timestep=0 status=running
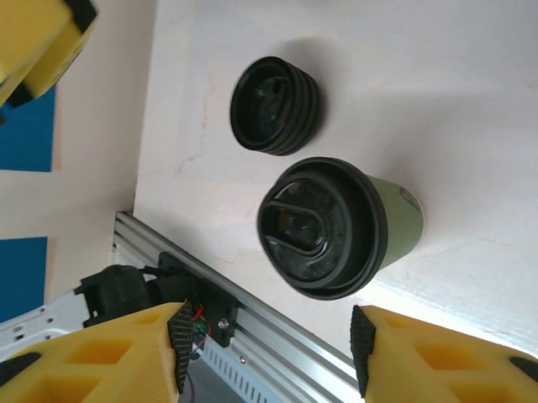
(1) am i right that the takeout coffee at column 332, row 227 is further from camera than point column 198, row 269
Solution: no
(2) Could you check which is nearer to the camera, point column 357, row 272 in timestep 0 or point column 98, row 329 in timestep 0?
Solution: Point column 98, row 329 in timestep 0 is nearer.
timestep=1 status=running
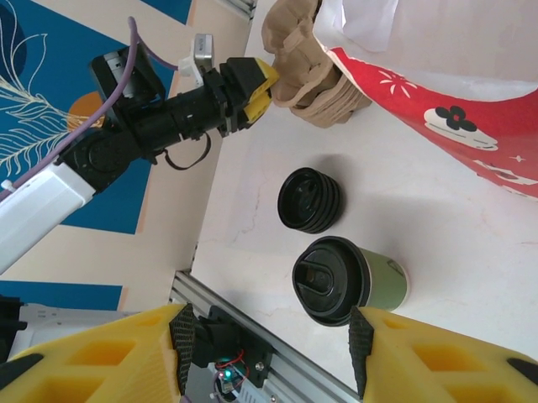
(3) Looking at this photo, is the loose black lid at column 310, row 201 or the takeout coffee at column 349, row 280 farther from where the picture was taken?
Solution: The loose black lid.
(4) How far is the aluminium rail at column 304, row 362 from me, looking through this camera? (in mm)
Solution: Close to 473 mm.
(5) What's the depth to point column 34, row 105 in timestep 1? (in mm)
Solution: 634 mm or so.
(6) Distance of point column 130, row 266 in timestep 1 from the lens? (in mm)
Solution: I'd say 781 mm.
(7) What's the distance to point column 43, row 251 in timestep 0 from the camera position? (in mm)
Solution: About 621 mm.
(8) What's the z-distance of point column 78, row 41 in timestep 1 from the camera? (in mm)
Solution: Point column 78, row 41 in timestep 1 sits about 667 mm away.
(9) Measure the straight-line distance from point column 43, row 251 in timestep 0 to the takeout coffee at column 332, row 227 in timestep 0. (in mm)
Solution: I get 639 mm.
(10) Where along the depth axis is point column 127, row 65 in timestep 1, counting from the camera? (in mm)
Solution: Depth: 359 mm.
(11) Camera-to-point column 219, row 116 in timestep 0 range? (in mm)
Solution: Roughly 454 mm from the viewpoint.
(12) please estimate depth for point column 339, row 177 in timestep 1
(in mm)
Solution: 492 mm.
